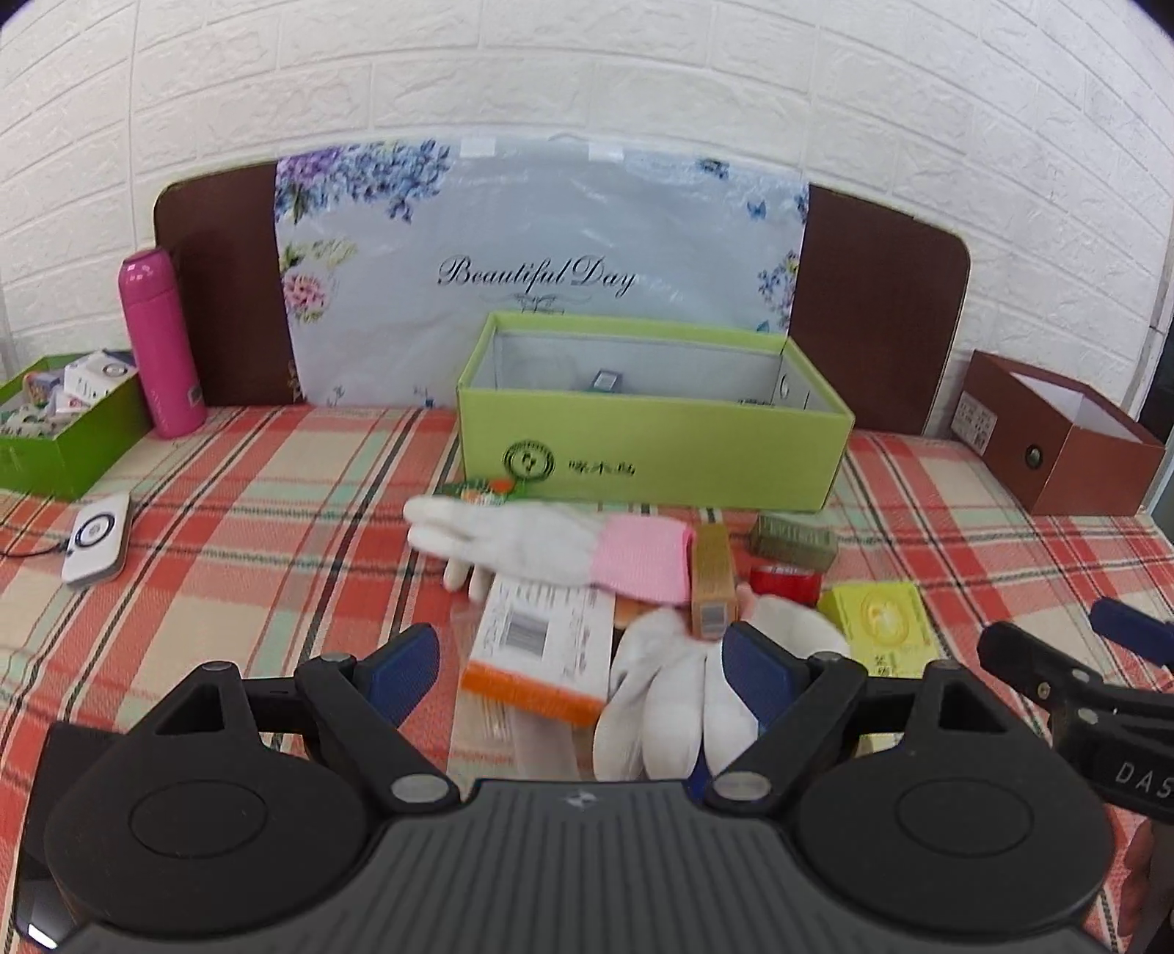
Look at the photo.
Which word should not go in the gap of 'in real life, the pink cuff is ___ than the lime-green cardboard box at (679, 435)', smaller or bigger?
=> bigger
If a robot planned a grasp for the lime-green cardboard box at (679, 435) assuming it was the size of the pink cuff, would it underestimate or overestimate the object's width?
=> underestimate
